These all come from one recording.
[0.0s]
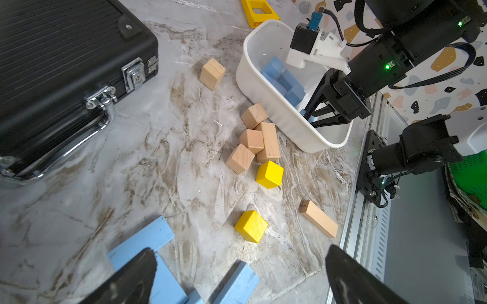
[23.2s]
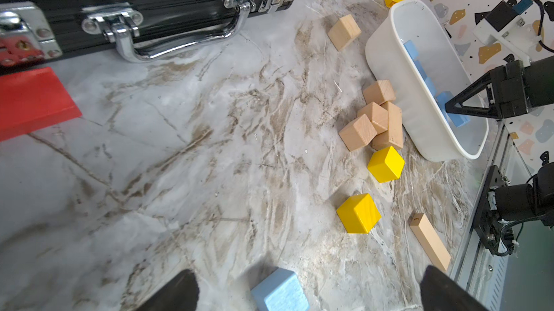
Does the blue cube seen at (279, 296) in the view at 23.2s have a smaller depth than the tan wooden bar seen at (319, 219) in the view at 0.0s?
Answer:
yes
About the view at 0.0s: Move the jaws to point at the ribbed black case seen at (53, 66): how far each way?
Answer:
0.172 meters to the left, 0.088 meters up
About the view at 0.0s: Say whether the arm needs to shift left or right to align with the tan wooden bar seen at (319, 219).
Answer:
right
